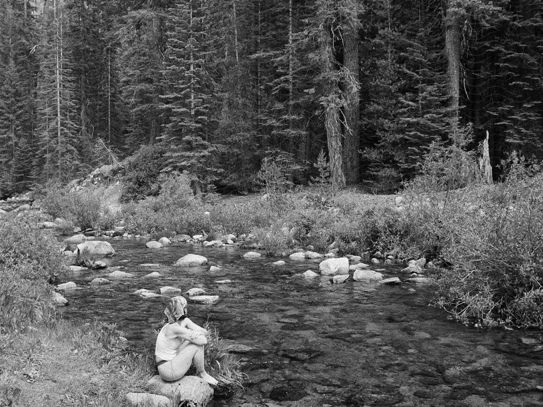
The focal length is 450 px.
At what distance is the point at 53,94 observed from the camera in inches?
1347

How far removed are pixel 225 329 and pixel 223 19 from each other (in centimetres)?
2317

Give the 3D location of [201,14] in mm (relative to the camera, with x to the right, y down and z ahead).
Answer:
(-4027, -10846, 25826)

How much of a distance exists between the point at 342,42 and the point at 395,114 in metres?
4.61

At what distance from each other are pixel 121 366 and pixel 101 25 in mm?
39601

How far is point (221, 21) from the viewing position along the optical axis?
26743 mm

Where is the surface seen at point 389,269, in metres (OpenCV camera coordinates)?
(3.07, 1.74, 12.02)

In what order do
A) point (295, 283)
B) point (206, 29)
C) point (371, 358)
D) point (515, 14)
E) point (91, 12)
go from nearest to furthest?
point (371, 358)
point (295, 283)
point (515, 14)
point (206, 29)
point (91, 12)

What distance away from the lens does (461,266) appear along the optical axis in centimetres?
835

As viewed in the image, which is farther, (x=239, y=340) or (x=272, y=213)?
(x=272, y=213)

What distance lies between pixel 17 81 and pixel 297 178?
96.7 ft

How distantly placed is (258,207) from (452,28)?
11706 millimetres

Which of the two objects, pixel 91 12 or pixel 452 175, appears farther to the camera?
pixel 91 12

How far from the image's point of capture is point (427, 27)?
74.8 ft

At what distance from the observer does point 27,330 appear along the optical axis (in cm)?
571

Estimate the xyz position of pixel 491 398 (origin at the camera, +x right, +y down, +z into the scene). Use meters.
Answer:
(2.41, 2.14, 5.11)

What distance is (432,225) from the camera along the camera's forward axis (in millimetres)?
12060

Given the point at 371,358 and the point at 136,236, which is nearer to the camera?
the point at 371,358

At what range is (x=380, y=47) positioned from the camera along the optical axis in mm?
22524

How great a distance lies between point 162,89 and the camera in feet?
90.9

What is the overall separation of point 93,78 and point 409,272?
36.9 meters

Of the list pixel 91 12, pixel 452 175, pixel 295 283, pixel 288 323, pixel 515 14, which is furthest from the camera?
pixel 91 12

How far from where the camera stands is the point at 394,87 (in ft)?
68.8
